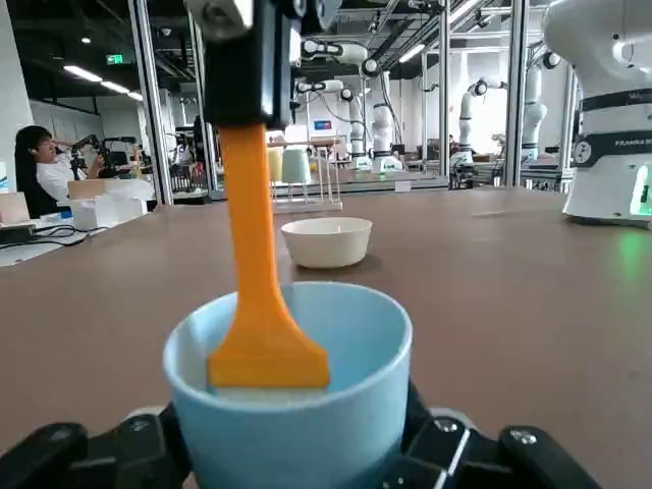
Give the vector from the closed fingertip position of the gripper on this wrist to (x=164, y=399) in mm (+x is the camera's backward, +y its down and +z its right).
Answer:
(-80, 39, -90)

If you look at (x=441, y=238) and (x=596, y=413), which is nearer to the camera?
(x=596, y=413)

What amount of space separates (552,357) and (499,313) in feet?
0.25

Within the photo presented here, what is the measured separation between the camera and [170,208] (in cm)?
124.6

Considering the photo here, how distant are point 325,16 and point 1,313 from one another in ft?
1.45

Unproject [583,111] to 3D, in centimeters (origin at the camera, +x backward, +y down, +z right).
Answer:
(-67.1, -23.8, 43.7)

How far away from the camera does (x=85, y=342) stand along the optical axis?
31.8 cm

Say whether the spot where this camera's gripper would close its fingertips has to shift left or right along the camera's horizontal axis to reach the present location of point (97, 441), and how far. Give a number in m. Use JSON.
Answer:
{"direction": "left", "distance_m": 0.053}

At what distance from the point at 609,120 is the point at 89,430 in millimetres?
781

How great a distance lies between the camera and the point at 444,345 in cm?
28.2

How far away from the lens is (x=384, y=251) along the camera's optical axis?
1.851ft

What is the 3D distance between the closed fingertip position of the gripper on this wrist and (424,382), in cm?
11.1

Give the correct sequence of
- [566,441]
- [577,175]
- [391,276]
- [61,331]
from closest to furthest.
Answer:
[566,441]
[61,331]
[391,276]
[577,175]

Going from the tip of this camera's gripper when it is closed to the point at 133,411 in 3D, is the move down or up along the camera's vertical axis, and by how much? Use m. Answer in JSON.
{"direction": "down", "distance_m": 0.042}

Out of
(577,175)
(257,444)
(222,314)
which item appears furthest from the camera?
(577,175)

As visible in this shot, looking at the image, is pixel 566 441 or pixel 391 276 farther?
pixel 391 276

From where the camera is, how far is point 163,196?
4.133 ft

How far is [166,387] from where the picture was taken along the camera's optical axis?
248mm

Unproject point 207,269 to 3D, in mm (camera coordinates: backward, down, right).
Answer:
(-517, 25, -157)

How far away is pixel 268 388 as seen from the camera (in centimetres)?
11.7

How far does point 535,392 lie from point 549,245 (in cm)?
38.5

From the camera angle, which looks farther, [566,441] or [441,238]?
[441,238]

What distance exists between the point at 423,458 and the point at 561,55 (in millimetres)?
791

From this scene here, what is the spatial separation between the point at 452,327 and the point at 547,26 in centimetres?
61.8

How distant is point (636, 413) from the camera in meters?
0.20

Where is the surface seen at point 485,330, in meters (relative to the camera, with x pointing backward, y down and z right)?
(-0.302, 0.062, 0.121)

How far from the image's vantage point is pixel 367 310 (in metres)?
0.14
